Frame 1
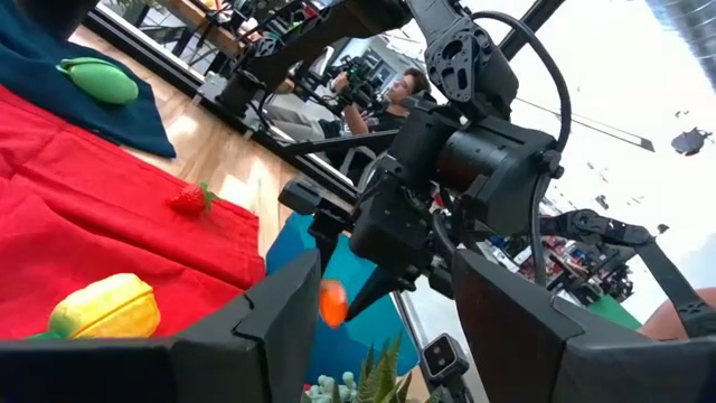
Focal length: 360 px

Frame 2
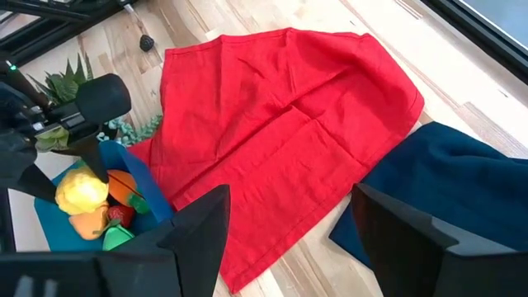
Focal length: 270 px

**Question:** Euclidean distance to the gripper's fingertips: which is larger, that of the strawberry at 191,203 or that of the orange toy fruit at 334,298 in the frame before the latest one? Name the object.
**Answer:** the strawberry

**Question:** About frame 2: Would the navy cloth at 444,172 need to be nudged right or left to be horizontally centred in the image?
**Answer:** left

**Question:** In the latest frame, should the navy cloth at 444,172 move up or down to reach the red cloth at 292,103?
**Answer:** up

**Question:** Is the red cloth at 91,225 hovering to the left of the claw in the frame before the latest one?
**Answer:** yep

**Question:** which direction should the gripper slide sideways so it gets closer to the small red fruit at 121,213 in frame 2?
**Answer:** left

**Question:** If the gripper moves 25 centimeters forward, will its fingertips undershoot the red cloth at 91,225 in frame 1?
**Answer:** nope

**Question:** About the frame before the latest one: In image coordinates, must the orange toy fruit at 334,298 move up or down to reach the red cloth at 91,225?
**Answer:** up

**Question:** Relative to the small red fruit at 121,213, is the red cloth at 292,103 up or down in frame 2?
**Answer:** up

